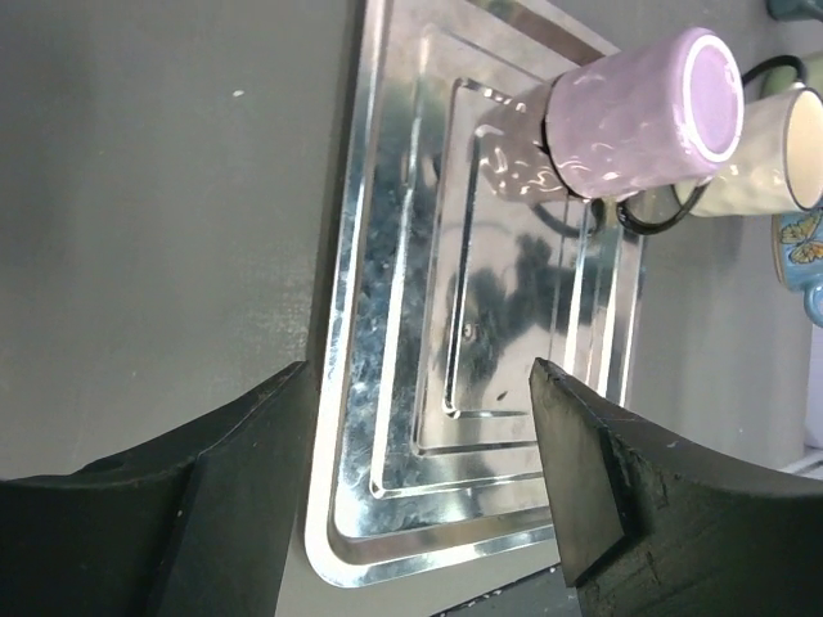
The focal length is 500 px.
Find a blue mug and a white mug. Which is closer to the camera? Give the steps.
Blue mug: at (799, 232), depth: about 40.6 cm
White mug: at (773, 176), depth: about 35.4 cm
Compare the depths: 35.4 < 40.6
Answer: white mug
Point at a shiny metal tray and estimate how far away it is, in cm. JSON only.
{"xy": [461, 283], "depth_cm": 30.0}
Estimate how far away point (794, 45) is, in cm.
53.9
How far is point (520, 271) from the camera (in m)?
0.327
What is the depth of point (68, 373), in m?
0.193
